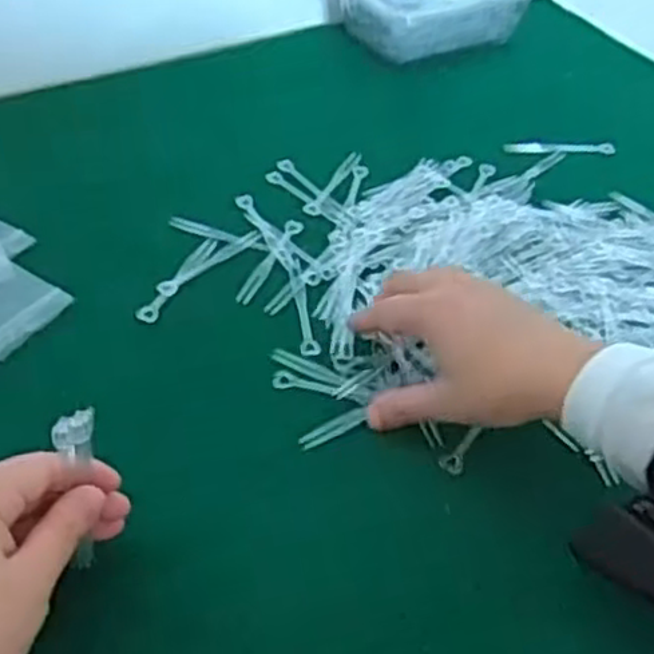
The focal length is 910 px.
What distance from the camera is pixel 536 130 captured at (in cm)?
73.5

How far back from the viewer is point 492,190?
25.57 inches

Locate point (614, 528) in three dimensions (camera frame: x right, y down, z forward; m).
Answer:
(0.126, 0.089, 0.398)

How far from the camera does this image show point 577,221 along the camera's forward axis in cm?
62.3

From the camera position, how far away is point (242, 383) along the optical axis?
0.515 metres

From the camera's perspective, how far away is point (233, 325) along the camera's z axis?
0.538 meters

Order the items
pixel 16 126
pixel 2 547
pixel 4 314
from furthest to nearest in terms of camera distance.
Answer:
pixel 16 126 → pixel 4 314 → pixel 2 547

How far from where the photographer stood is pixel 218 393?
51.5 cm

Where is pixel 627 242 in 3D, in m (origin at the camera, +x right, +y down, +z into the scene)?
(0.200, -0.056, 0.608)

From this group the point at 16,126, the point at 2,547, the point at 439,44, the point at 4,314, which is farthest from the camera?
the point at 439,44

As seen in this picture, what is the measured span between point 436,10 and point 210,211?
27.2 cm

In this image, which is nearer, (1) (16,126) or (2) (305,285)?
(2) (305,285)

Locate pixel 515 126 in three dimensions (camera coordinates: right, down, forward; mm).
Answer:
(152, -161, 737)

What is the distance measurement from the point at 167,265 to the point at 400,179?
0.184 metres

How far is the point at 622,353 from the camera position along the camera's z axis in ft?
1.345

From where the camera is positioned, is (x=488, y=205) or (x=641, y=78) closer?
(x=488, y=205)

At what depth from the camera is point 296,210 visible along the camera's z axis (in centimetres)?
62.2

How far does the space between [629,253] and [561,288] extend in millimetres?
63

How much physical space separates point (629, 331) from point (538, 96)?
29.7 cm

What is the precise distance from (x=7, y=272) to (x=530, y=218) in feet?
1.121

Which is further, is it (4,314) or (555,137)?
(555,137)

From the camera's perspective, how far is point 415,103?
0.751m

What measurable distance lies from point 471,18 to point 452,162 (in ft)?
0.520
